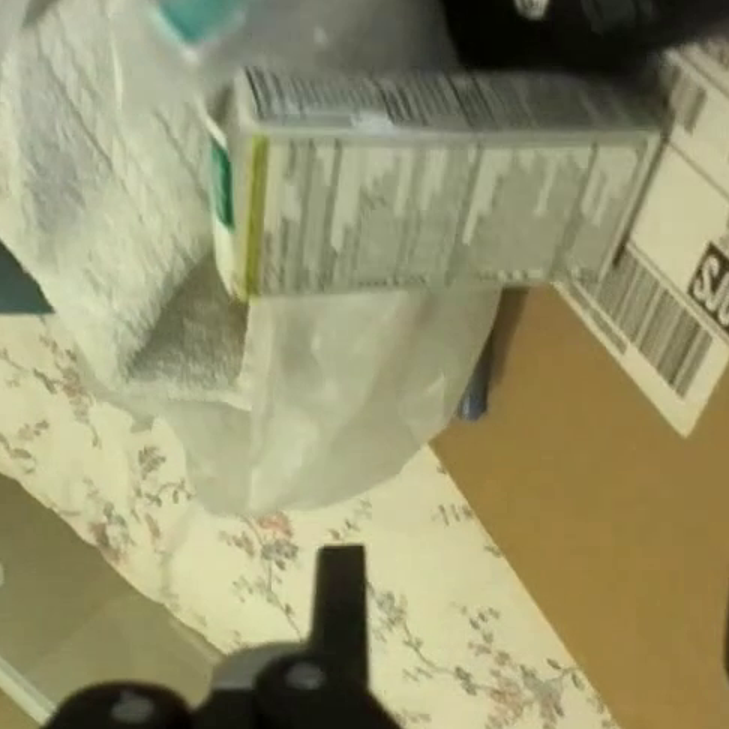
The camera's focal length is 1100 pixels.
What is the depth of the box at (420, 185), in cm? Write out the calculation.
True size ≈ 10.8 cm
Edge pixels: (216, 184), (642, 187)
Size in pixels = √((642 − 216)² + (187 − 184)²) = 426 px
Depth = focal length × true size ÷ size in pixels = 1100 × 10.8 ÷ 426 = 27.9 cm
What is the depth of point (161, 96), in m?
0.254
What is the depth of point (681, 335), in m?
0.288
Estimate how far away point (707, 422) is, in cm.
29.0
